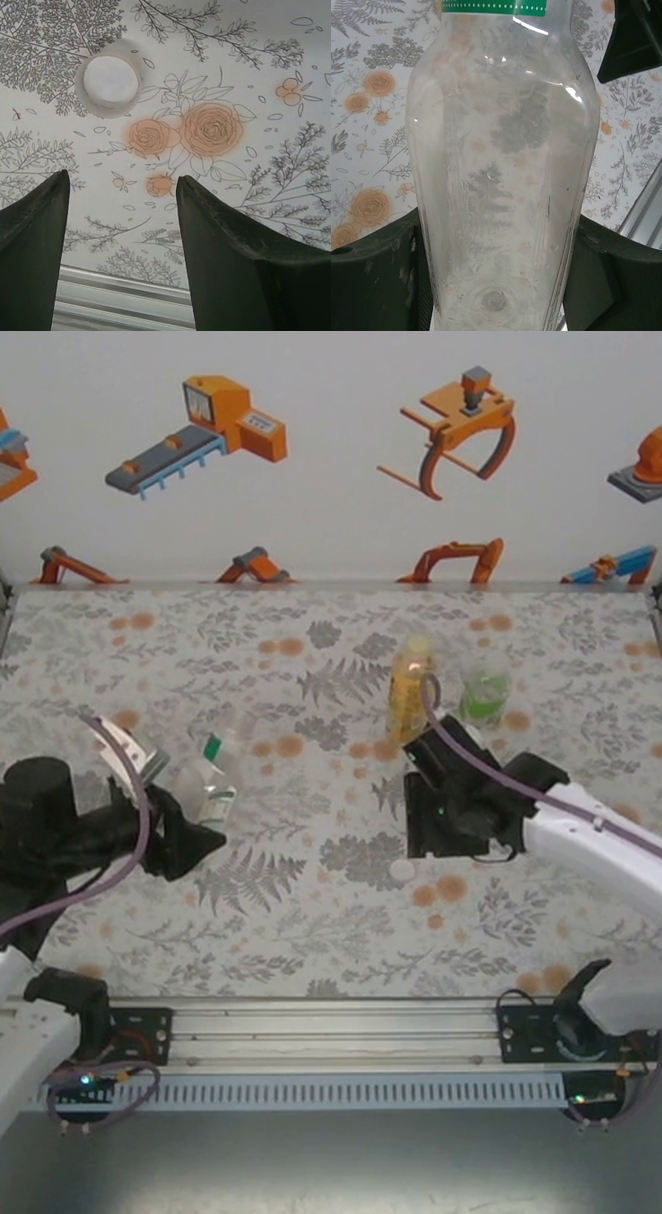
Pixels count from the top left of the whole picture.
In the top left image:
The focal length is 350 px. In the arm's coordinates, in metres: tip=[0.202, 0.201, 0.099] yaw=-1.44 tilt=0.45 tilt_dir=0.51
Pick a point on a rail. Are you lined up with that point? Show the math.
Rail: at (125, 299)
Spot straight below the gripper: (149, 105)
Offset right in the image ≈ -0.017 m
Offset up in the image ≈ -0.188 m
Image right, in the arm's axes = (cos(yaw), sin(yaw)) = (cos(-1.44), sin(-1.44)) = (0.130, -0.991)
Image up, in the arm's axes = (-sin(yaw), cos(yaw)) = (0.991, 0.130)
Move = offset right × image right + offset up × image up = -0.017 × (0.130, -0.991) + (-0.188) × (0.991, 0.130) = (-0.189, -0.008) m
Target = tip + move = (0.202, 0.201) + (-0.189, -0.008) = (0.013, 0.193) m
Length of the move = √((-0.189)² + (-0.008)²) = 0.189 m
Lined up (within 0.02 m)? 0.189 ≥ 0.02, so no
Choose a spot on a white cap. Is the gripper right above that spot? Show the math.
White cap: at (111, 82)
Spot straight below the gripper: (149, 105)
Offset right in the image ≈ -0.024 m
Offset up in the image ≈ 0.015 m
Image right, in the arm's axes = (cos(yaw), sin(yaw)) = (cos(-1.44), sin(-1.44)) = (0.130, -0.991)
Image up, in the arm's axes = (-sin(yaw), cos(yaw)) = (0.991, 0.130)
Move = offset right × image right + offset up × image up = -0.024 × (0.130, -0.991) + 0.015 × (0.991, 0.130) = (0.012, 0.026) m
Target = tip + move = (0.202, 0.201) + (0.012, 0.026) = (0.214, 0.227) m
Length of the move = √(0.012² + 0.026²) = 0.029 m
Lined up (within 0.02 m)? 0.029 ≥ 0.02, so no
